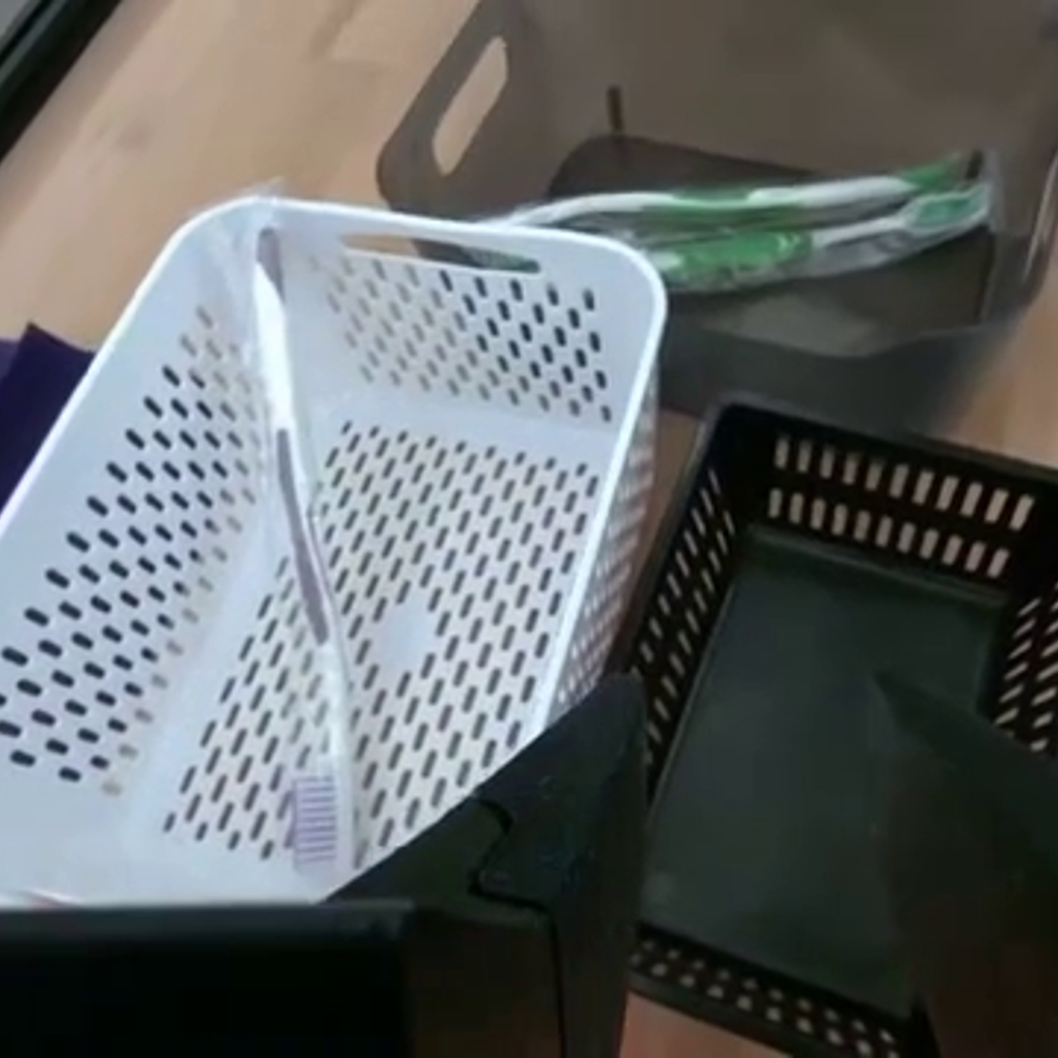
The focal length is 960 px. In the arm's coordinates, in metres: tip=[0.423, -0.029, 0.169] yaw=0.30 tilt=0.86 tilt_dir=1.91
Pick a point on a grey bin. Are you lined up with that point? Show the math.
Grey bin: pixel (742, 148)
Spot straight below the gripper: (727, 913)
Error right in the image ≈ 0.016 m
Error up in the image ≈ 0.284 m
Image right, in the arm's axes = (cos(yaw), sin(yaw)) = (cos(0.30), sin(0.30)) = (0.955, 0.296)
Image up, in the arm's axes = (-sin(yaw), cos(yaw)) = (-0.296, 0.955)
Move = error right · image right + error up · image up = 0.016 · (0.955, 0.296) + 0.284 · (-0.296, 0.955) = (-0.069, 0.276) m
Goal = tip + move = (0.423, -0.029) + (-0.069, 0.276) = (0.354, 0.247) m
Distance to move = √((-0.069)² + 0.276²) = 0.284 m
Lined up (within 0.02 m)? 0.284 ≥ 0.02, so no
